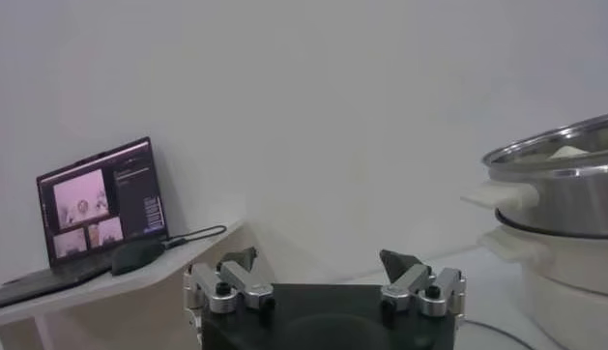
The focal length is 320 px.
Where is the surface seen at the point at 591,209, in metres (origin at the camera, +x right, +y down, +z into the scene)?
(0.253, 0.030, 0.275)

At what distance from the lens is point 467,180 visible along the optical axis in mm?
665

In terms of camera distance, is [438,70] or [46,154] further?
[46,154]

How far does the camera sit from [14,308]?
52.3cm

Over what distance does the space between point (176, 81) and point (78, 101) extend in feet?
1.019

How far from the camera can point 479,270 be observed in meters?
0.575

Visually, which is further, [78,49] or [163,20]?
[78,49]

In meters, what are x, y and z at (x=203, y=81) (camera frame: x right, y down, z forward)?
(-0.248, -0.230, 0.786)

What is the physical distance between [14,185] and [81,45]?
1.543ft

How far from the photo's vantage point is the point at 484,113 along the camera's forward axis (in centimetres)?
64.8

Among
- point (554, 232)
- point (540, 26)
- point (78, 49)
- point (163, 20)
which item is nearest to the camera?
point (554, 232)

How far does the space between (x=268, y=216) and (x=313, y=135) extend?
221 mm

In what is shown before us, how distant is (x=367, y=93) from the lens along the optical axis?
0.698m

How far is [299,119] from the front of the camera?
737 mm

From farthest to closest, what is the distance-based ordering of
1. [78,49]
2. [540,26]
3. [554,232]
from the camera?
[78,49]
[540,26]
[554,232]

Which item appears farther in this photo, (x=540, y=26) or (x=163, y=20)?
(x=163, y=20)

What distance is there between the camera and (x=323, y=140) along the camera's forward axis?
0.727 meters

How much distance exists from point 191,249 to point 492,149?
62.7cm

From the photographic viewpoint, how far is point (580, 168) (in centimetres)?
27.4

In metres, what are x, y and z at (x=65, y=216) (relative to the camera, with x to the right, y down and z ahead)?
(-0.657, 0.113, 0.871)

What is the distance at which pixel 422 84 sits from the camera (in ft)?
2.203

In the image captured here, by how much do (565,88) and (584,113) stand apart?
0.059 m

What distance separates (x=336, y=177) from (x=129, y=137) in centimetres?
56.5
